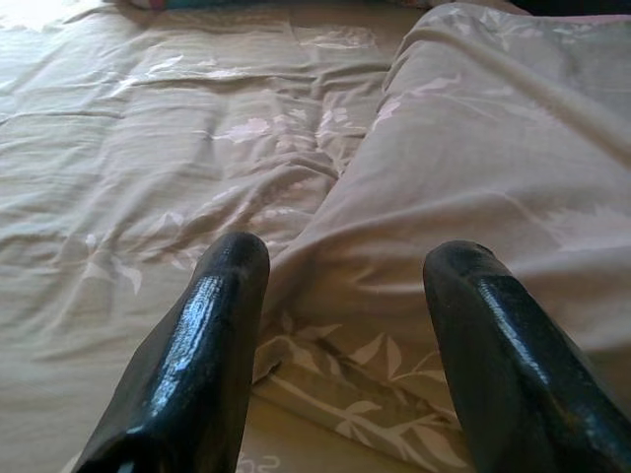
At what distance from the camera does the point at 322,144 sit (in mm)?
535

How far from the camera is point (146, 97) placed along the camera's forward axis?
1.912ft

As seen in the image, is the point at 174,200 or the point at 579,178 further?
the point at 174,200

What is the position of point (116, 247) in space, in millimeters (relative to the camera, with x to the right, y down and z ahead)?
(-202, 10, 390)

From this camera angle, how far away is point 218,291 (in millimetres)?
69

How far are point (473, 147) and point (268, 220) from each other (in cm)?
21.5

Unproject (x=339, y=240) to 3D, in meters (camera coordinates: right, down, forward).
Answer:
(0.013, 0.002, 0.258)

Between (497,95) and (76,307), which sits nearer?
(76,307)

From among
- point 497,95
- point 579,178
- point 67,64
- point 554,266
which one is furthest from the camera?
point 67,64

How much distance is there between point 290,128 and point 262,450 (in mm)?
409

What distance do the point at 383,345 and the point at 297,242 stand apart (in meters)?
0.096

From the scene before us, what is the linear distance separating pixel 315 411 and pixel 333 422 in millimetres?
15

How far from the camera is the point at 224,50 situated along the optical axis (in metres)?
0.687

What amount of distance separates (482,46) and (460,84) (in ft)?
0.319

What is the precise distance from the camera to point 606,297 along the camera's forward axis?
234 millimetres

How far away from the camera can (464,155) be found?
0.336m

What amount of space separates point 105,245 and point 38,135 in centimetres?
24.1

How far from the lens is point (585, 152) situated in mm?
332

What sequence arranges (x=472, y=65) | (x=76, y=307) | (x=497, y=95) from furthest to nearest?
(x=472, y=65), (x=497, y=95), (x=76, y=307)

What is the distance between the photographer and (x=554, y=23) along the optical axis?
54.4 cm

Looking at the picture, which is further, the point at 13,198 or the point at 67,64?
the point at 67,64

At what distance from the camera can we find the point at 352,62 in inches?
26.31

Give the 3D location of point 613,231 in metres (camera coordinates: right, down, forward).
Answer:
(0.200, -0.005, 0.266)
